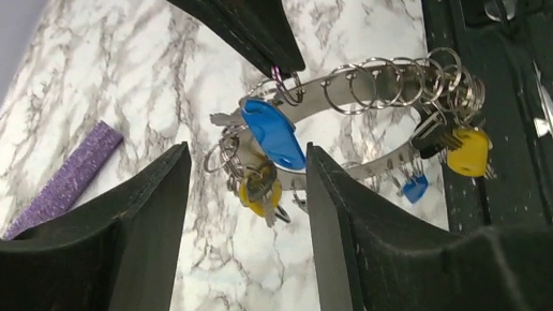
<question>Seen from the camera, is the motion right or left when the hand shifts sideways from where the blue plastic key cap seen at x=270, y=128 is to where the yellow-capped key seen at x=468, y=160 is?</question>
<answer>right</answer>
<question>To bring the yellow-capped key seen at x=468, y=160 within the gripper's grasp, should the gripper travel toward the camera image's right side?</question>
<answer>yes</answer>
